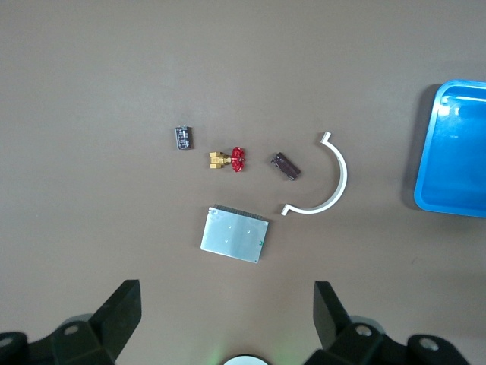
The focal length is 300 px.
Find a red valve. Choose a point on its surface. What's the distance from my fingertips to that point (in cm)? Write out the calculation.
Where the fingertips would meet: at (226, 297), depth ≈ 16.4 cm
Red valve: at (238, 153), depth ≈ 60.8 cm
Forward = object depth - fingertip depth = 60.8 - 16.4 = 44.4 cm
Right of the fingertips ≈ -0.3 cm
Down from the fingertips ≈ -12.7 cm
Total distance = √(forward² + right² + down²) = √(44.4² + (-0.3)² + (-12.7)²) = 46.2 cm
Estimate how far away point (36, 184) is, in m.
0.681
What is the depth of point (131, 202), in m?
0.676
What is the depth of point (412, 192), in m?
0.636
